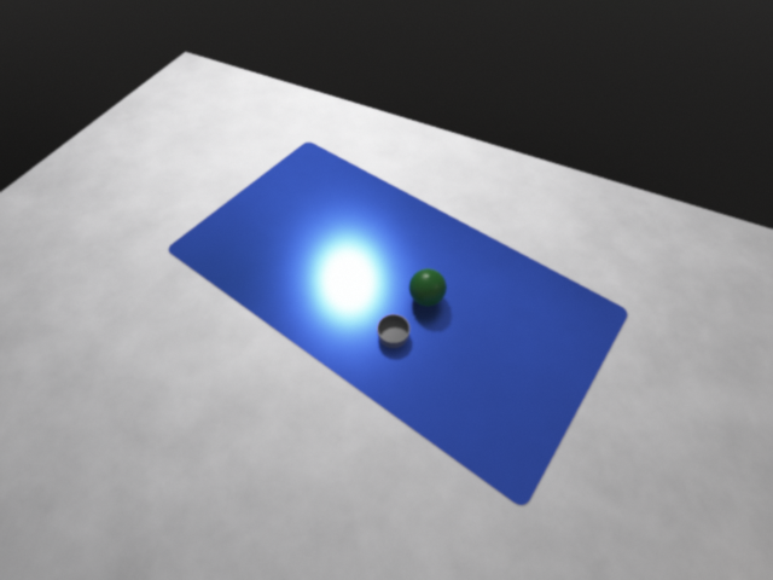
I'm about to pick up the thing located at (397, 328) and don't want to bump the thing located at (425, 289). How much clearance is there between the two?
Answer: 2.2 cm.
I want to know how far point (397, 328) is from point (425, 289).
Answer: 5.0 cm.
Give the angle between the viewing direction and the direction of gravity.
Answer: 34°.
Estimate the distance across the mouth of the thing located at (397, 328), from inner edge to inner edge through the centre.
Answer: 3.1 cm.
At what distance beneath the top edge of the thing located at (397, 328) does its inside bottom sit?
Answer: 1.1 cm.
